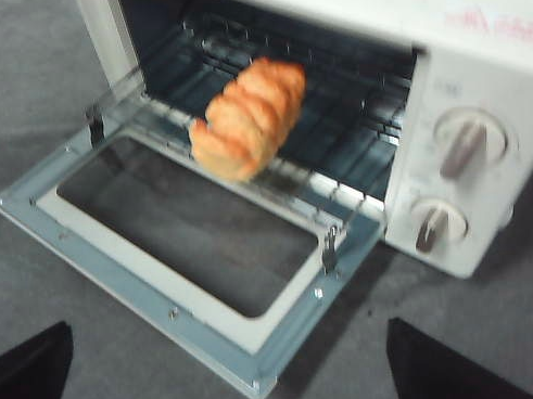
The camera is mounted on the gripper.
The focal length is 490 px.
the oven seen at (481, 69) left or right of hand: Right
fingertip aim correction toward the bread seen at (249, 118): Right 1.3 cm, up 1.4 cm
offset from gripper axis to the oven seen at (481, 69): Right 11.8 cm, up 5.4 cm
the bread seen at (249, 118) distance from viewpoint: 33.9 cm
